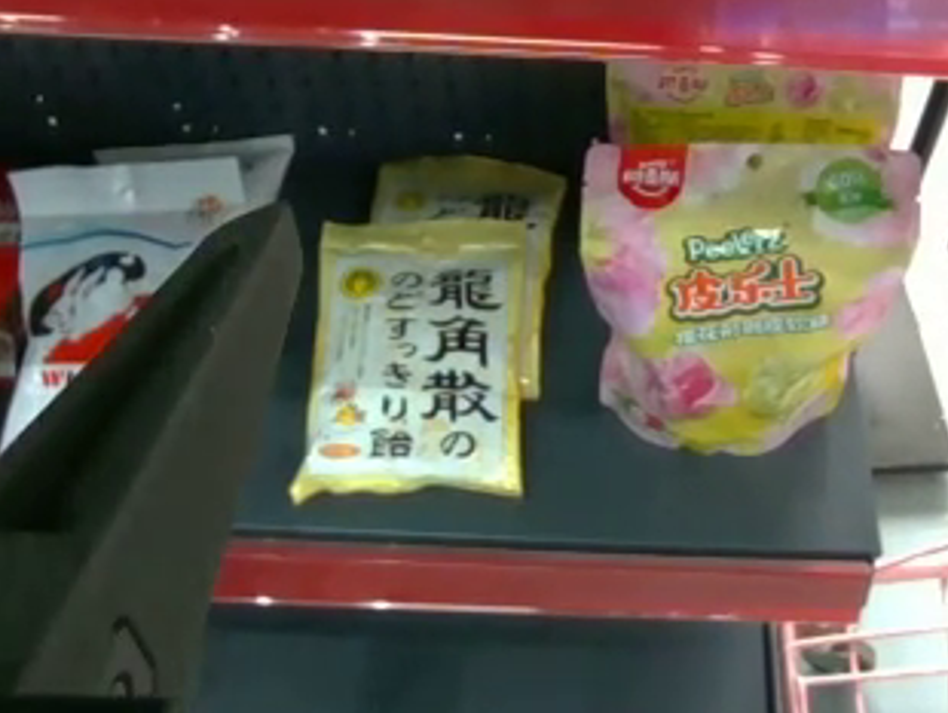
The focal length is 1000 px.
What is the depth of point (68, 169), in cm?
64.4
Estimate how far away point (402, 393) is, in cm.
60.3
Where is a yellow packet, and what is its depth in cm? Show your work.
Position in the image: (411, 411)
Opposite edges: (315, 359), (514, 362)
Size in pixels = √((514 − 315)² + (362 − 359)²) = 199 px
Actual size ≈ 12.2 cm
Depth = focal length × actual size / size in pixels = 1000 × 12.2 / 199 = 61.3 cm
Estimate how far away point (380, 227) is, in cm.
67.1
